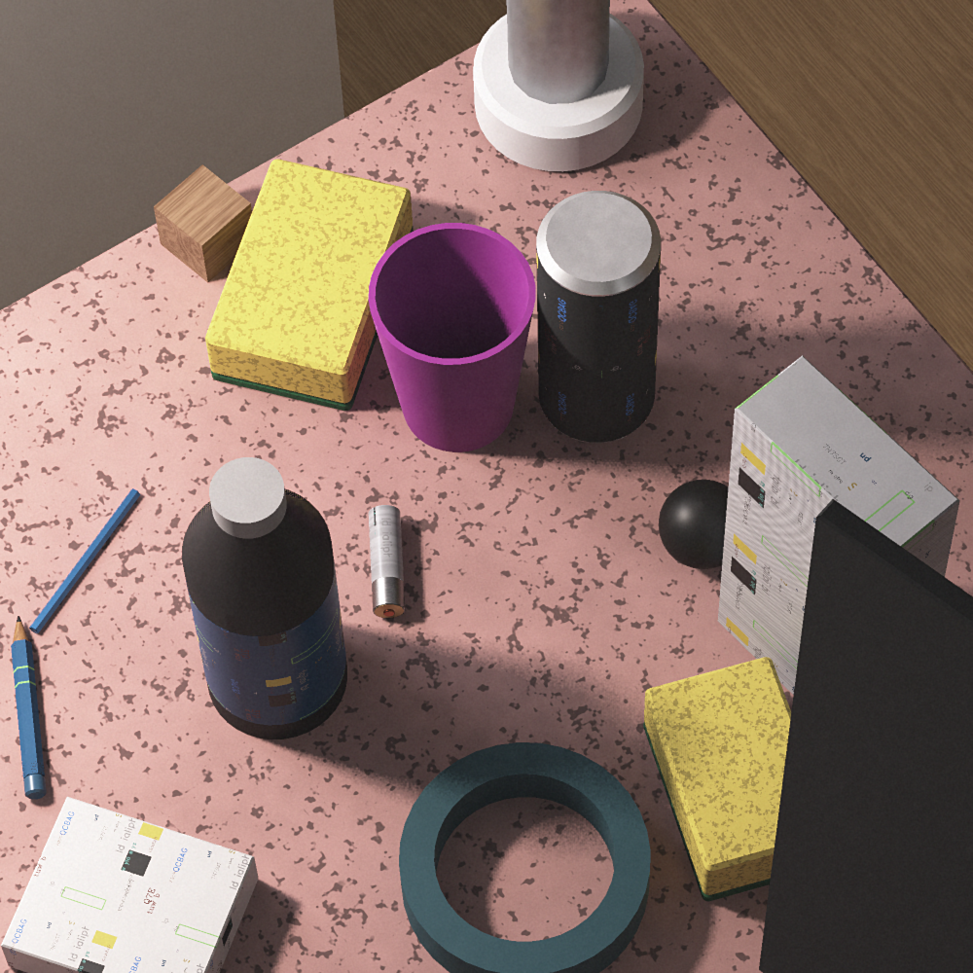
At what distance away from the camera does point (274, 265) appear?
1.615 m

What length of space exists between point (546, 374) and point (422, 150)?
16.8 centimetres

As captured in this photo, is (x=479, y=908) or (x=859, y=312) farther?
(x=859, y=312)

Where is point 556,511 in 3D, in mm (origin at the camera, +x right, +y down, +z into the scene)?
(31, 11, 1591)

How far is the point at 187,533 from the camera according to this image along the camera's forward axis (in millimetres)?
1452

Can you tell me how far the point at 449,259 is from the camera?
5.147 feet

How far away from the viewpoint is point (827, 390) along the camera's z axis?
140.1 cm

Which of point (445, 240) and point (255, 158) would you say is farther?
point (255, 158)

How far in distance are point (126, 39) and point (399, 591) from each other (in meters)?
0.661

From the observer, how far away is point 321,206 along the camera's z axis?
1.630m

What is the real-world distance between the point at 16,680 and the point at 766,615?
0.329 metres

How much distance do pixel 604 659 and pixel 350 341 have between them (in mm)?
186

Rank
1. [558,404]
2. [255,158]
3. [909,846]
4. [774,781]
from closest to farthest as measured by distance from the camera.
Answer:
[909,846] < [774,781] < [558,404] < [255,158]

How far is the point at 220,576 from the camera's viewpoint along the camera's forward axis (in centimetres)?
143.0

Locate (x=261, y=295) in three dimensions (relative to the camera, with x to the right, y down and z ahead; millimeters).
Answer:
(-102, -87, 1608)

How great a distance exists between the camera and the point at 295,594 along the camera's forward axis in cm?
143.5

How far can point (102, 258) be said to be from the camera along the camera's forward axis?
166.1 centimetres
